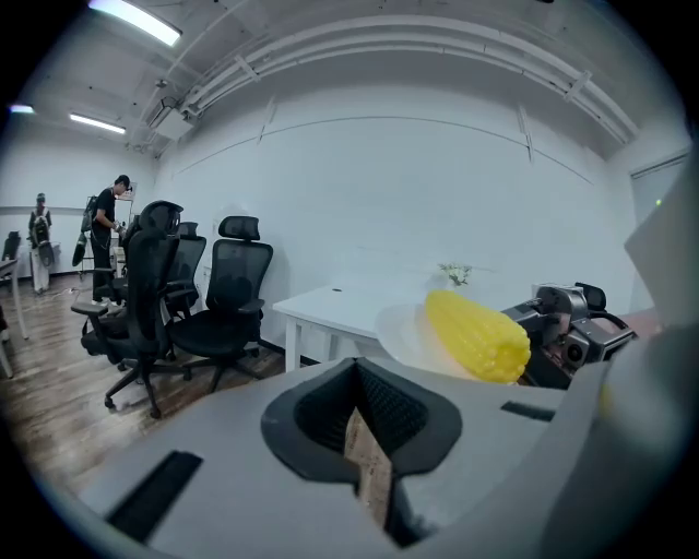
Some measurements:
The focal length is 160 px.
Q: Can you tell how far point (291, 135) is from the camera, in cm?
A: The depth is 125.0 cm.
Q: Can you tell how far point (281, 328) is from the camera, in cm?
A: The depth is 144.4 cm.
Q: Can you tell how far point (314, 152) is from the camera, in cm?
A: The depth is 120.8 cm.
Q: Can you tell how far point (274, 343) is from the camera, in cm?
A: The depth is 148.8 cm.
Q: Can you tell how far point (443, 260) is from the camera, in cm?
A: The depth is 104.2 cm.
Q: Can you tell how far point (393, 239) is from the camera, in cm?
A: The depth is 111.7 cm.
